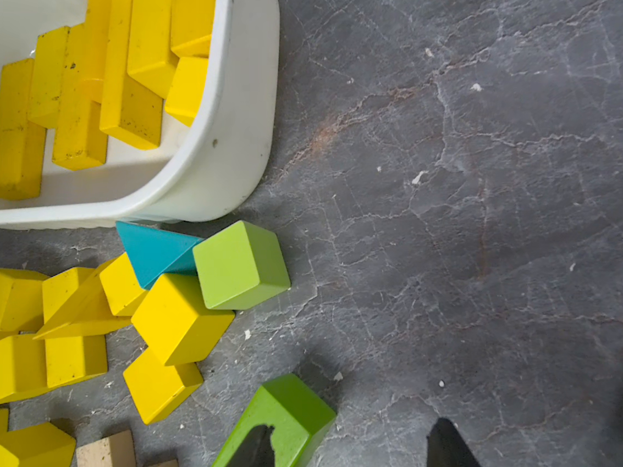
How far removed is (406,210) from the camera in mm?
172

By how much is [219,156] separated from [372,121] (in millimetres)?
78

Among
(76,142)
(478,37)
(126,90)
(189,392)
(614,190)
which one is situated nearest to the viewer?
(614,190)

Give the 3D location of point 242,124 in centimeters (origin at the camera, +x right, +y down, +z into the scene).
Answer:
(-3.0, -4.5, 16.9)

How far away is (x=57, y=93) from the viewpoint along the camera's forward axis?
26.7 cm

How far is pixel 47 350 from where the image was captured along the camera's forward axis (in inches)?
9.10

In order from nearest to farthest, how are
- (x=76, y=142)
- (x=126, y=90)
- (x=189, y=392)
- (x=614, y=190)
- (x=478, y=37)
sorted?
(x=614, y=190) < (x=478, y=37) < (x=189, y=392) < (x=126, y=90) < (x=76, y=142)

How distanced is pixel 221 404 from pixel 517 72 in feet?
0.682

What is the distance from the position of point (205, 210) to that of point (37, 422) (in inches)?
7.10

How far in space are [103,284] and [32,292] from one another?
6.8 cm

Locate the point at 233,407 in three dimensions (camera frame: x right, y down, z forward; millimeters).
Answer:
(-39, 83, 191)

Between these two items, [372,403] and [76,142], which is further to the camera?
[76,142]

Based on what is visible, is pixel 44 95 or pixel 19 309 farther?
pixel 44 95

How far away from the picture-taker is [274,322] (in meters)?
0.190

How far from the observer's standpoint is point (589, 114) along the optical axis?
0.147 m

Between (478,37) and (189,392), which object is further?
(189,392)

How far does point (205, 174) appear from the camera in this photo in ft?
0.525

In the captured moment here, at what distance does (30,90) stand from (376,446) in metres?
0.310

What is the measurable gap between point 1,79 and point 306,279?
274mm

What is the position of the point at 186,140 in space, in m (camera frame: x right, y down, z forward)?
(-0.045, -0.032, 0.143)

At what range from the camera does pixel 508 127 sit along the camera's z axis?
15.9cm

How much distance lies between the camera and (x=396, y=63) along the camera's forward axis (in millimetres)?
187

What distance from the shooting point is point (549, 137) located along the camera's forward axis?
15.2 centimetres
